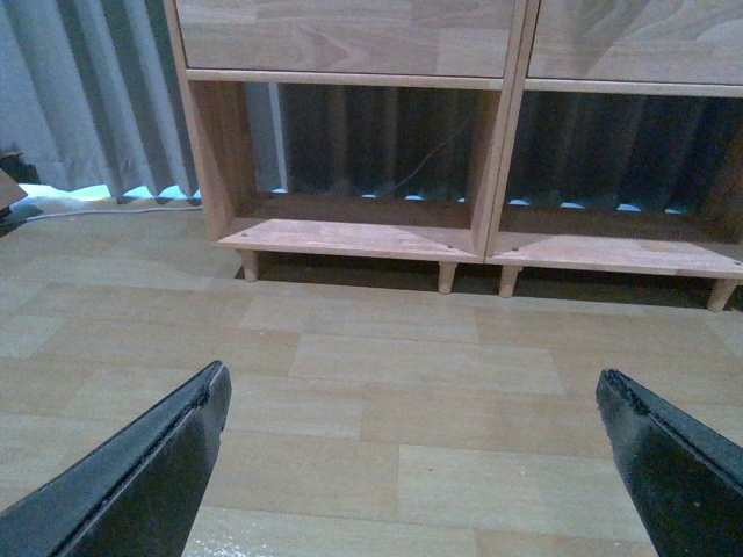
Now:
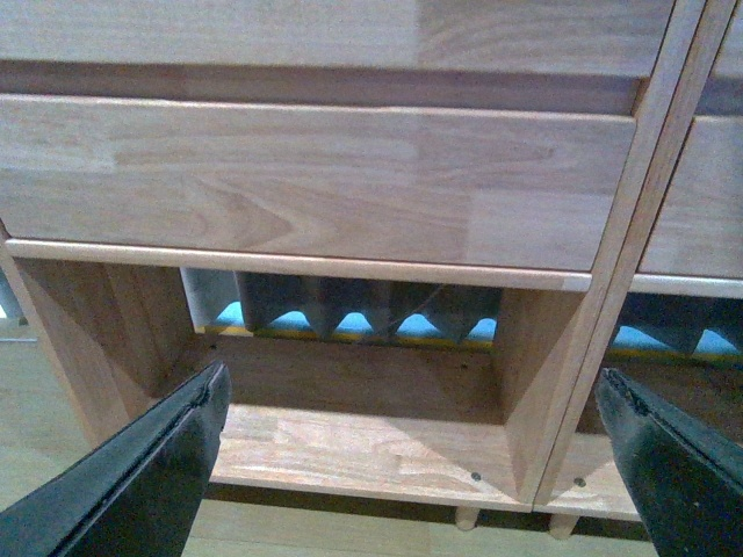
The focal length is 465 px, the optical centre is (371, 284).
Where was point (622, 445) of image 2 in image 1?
on the gripper
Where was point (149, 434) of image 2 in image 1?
on the gripper
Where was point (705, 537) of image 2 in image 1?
on the gripper
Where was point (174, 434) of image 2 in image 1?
on the gripper
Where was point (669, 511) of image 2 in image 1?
on the gripper
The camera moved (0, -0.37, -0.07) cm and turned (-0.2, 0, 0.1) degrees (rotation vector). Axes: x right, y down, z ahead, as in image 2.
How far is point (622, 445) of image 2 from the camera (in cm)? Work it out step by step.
Same point in image 1: it moves with the camera, so can't triangulate
Estimated depth ≈ 9.2 cm
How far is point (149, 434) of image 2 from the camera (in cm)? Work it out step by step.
Same point in image 1: it moves with the camera, so can't triangulate
Estimated depth ≈ 7.5 cm
